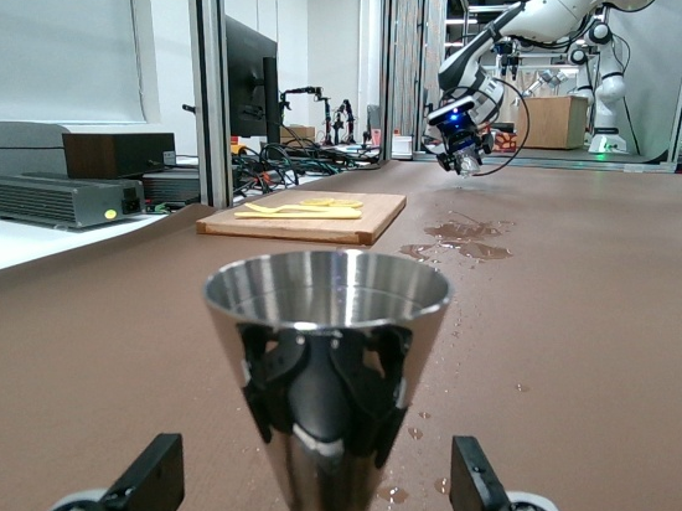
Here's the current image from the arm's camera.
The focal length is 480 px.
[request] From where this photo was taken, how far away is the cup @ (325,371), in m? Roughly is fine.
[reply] About 0.08 metres
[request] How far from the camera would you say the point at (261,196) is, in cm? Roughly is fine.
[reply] About 95 centimetres
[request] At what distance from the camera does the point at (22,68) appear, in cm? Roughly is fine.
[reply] About 232 centimetres
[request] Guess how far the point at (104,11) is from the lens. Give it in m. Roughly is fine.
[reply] About 2.76 metres
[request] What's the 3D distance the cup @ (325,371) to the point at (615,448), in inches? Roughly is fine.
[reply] About 8 inches
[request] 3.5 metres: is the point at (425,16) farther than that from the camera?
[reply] No
